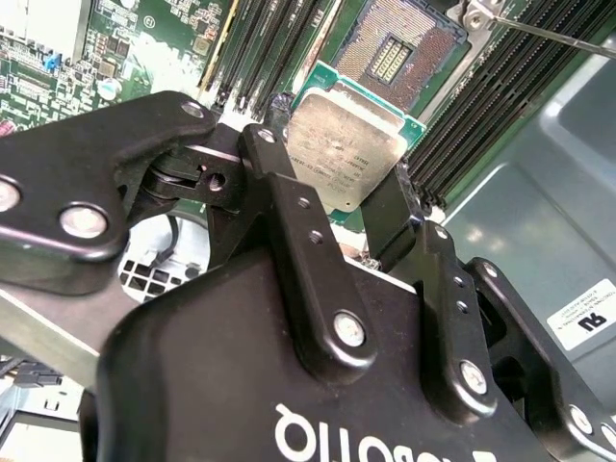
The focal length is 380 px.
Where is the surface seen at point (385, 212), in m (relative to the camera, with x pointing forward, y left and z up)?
(0.146, -0.030, 0.007)

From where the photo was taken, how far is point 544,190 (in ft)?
0.647

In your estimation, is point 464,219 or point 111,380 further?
point 464,219

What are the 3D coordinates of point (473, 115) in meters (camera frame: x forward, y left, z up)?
(0.215, -0.095, 0.065)

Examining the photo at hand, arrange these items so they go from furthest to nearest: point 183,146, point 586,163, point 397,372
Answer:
point 586,163 > point 183,146 > point 397,372

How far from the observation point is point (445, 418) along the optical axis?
72 mm

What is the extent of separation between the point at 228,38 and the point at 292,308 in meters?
0.160

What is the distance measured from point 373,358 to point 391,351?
0.014 metres

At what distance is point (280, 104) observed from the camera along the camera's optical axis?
0.139 metres

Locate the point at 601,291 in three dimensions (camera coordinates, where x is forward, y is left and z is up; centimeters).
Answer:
(15.5, -12.2, -2.5)

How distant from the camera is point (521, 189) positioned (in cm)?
21.1

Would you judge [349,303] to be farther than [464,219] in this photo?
No

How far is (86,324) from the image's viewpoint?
6.2cm

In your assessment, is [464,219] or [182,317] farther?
[464,219]

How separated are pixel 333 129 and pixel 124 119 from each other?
7.2 cm

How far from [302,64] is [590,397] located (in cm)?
17.7

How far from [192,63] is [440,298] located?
169 millimetres

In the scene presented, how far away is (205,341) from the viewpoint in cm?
6.0

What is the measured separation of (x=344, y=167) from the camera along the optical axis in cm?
14.9

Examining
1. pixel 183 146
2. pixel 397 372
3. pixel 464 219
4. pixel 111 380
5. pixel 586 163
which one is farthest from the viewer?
pixel 464 219

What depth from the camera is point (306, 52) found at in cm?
19.1

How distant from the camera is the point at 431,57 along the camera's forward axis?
0.193 meters
